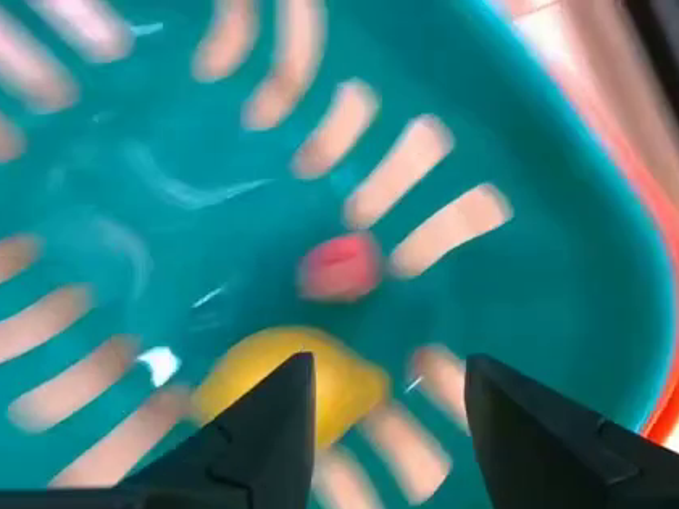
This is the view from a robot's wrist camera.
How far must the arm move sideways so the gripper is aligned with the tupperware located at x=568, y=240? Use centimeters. 4.4 centimeters to the right.
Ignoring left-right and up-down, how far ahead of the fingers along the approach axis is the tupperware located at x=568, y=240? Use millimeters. 33 millimeters.
